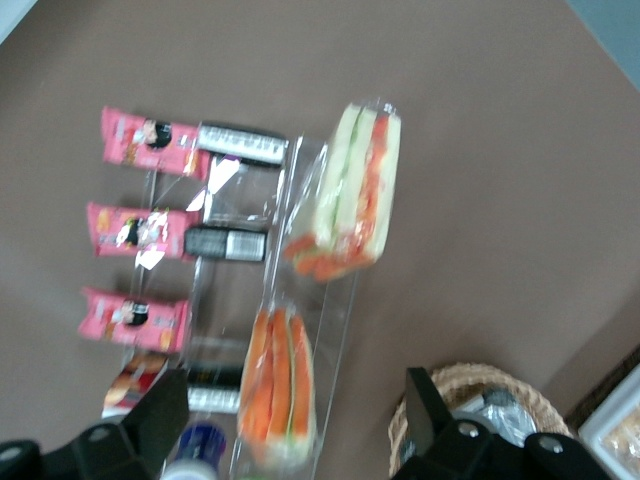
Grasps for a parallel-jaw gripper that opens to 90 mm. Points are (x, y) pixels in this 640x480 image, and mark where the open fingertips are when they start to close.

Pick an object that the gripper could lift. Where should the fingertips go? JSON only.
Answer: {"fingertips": [[229, 266], [235, 213]]}

